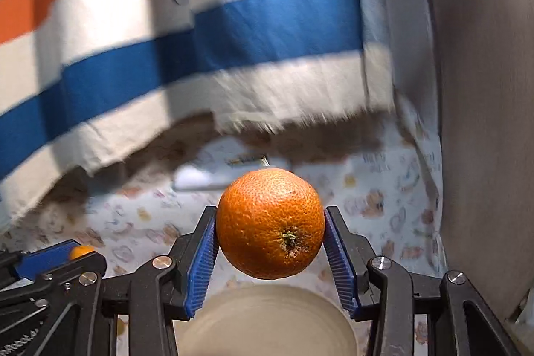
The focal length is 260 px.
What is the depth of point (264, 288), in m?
0.274
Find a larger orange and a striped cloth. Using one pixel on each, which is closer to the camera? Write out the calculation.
Larger orange: pixel (270, 215), depth ≈ 9.6 cm
Striped cloth: pixel (109, 0), depth ≈ 19.4 cm
Depths: 9.6 < 19.4
Answer: larger orange
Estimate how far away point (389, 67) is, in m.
0.207
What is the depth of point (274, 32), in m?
0.193
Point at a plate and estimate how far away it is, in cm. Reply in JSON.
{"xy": [261, 346], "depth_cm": 21.1}
